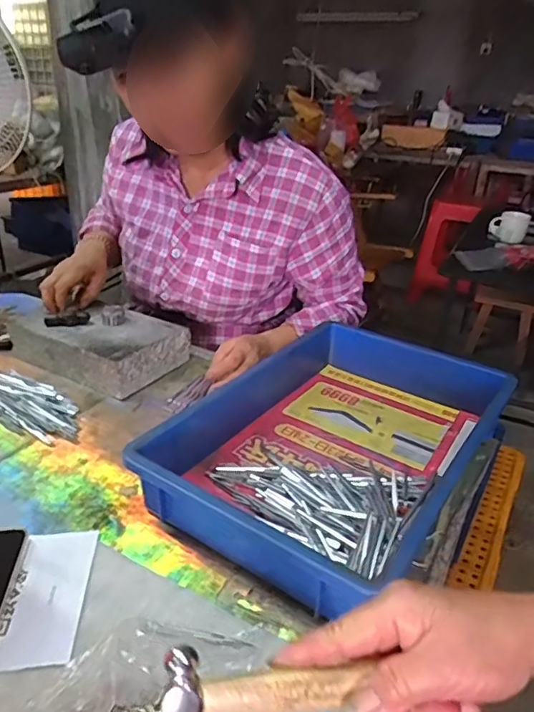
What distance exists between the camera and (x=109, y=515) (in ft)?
1.880

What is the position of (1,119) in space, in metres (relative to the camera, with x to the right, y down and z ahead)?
(-0.530, -0.471, 1.103)

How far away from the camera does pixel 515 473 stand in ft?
3.457

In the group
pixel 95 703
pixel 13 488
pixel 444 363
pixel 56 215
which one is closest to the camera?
pixel 95 703

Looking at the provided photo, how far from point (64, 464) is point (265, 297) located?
419mm

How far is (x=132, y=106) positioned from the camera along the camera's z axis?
705mm

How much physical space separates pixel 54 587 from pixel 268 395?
361 millimetres

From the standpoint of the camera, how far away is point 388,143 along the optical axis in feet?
8.231

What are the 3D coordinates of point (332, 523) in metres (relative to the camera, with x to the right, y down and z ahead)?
(0.063, 0.161, 0.534)

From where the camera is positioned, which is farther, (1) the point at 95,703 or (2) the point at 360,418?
(2) the point at 360,418

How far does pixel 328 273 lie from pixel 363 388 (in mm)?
196

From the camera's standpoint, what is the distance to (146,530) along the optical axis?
554mm

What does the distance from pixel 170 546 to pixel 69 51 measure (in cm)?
51.3

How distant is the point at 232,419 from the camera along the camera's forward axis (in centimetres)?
69.8

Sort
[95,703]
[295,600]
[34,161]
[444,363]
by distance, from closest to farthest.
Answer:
[95,703], [295,600], [444,363], [34,161]

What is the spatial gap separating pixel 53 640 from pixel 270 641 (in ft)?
0.573

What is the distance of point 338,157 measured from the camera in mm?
2395

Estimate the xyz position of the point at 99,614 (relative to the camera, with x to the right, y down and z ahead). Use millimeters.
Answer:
(-143, 221, 474)

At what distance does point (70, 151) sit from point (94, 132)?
106 millimetres

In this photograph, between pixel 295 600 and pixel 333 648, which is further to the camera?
pixel 295 600

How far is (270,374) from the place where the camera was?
757mm

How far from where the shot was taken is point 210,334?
0.967 m

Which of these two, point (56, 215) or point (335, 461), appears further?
point (56, 215)
